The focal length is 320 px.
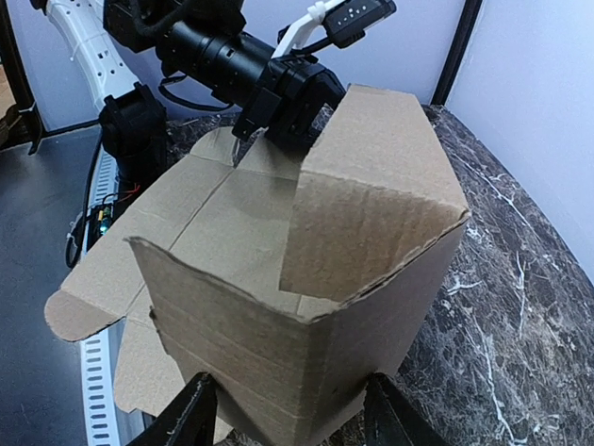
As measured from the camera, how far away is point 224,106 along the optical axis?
632mm

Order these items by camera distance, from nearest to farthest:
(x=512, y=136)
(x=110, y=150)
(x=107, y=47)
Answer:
(x=107, y=47), (x=110, y=150), (x=512, y=136)

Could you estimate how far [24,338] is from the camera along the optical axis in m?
0.281

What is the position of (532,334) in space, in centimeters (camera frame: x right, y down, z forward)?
(34.8, 16.3, 37.1)

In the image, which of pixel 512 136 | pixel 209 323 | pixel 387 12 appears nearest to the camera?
pixel 209 323

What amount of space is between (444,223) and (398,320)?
0.097 ft

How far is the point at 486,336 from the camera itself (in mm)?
366

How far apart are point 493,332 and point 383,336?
15.68 inches

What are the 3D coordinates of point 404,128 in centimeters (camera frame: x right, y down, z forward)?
(4.8, -4.2, 13.4)

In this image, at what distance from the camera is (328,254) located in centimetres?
9.4

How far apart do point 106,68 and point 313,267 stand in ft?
1.315

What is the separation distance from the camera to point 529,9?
47.3cm

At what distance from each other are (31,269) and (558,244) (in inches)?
35.71

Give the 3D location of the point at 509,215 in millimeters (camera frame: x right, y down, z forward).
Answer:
(407, -15, 528)

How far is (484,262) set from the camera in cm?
44.8

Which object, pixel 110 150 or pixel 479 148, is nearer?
pixel 110 150

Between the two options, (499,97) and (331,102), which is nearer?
(331,102)

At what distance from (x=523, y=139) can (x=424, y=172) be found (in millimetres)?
711

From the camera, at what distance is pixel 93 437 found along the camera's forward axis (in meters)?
0.234

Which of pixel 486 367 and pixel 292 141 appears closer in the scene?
pixel 292 141

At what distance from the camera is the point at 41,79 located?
452mm

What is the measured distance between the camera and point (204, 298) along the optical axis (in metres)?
0.072

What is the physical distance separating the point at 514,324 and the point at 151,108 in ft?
1.933
